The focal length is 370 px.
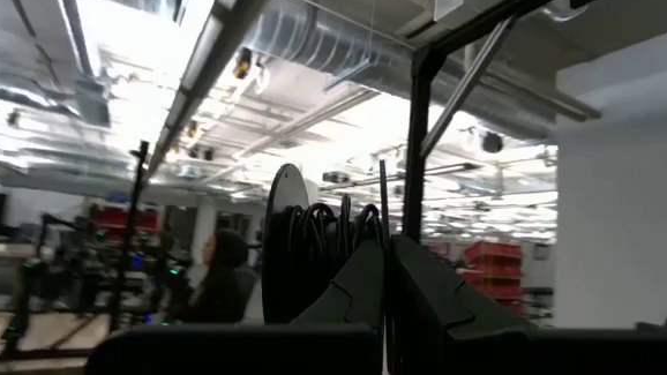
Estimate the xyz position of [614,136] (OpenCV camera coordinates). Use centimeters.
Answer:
(245.3, -44.3, 314.2)

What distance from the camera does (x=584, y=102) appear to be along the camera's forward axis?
335.3cm

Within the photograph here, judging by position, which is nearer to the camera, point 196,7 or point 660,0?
point 196,7

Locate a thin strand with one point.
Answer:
(382, 199)

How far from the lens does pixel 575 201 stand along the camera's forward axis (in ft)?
11.029

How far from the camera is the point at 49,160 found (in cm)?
516.4

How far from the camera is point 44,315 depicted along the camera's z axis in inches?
86.12

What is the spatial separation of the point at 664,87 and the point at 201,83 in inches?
139.39

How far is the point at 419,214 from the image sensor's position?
2.488 ft

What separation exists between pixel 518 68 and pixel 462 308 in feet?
12.177

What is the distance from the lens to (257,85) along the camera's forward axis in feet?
11.871

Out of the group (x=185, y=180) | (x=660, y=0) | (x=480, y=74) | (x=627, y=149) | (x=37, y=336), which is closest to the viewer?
(x=480, y=74)

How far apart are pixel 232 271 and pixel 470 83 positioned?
6.548ft

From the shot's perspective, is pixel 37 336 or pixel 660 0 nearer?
pixel 37 336

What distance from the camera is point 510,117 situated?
3509 millimetres

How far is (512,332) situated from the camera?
1.52 inches

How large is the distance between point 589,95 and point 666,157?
0.840 metres

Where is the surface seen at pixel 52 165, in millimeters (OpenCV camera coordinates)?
(-3812, -298, 5170)
